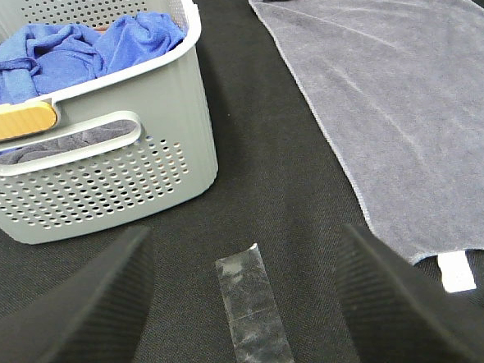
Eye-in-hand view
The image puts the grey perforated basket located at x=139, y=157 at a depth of 358 millimeters.
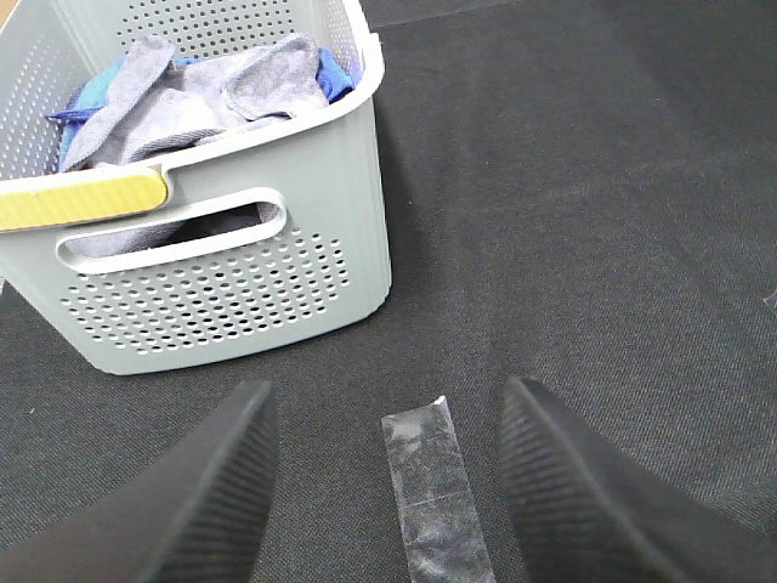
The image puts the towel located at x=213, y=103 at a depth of 510 millimeters.
